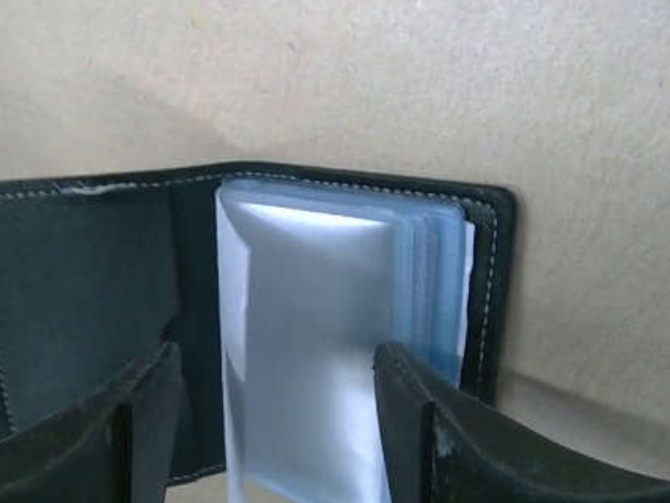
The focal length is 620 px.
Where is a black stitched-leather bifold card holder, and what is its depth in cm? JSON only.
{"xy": [277, 272], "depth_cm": 16.5}
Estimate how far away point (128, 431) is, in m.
0.100
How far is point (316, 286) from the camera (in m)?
0.160
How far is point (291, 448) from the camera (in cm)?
18.3
